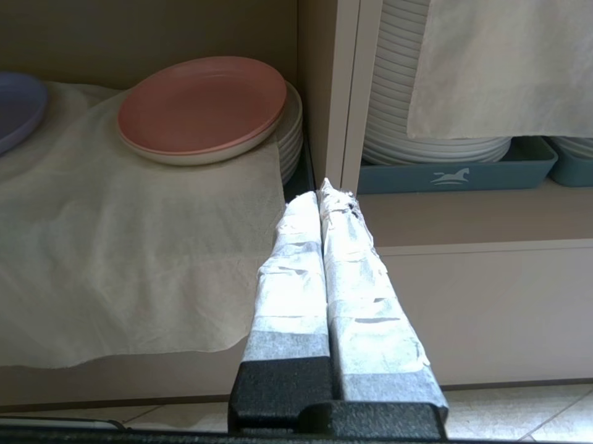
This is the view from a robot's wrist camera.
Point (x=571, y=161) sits 0.46 metres from the camera.
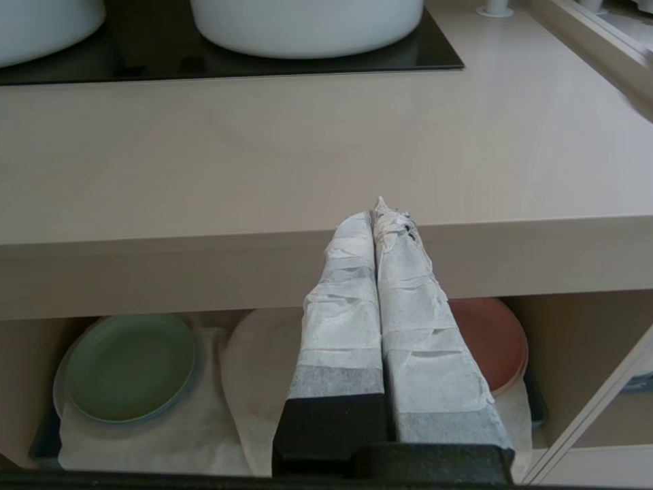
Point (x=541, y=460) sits 0.65 metres from the camera.
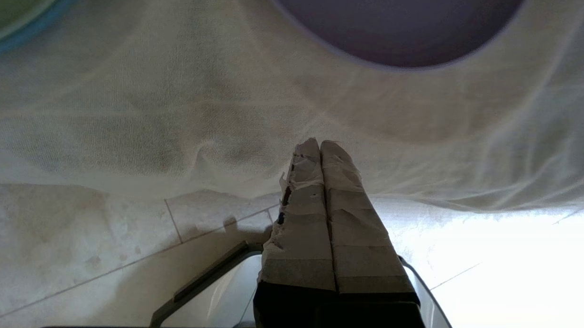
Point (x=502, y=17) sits 0.19 metres from the camera.
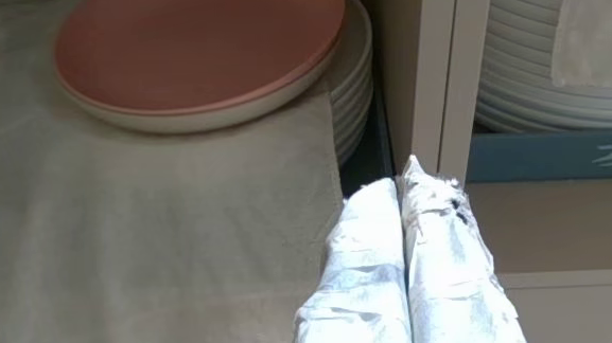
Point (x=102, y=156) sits 0.40 metres from the camera.
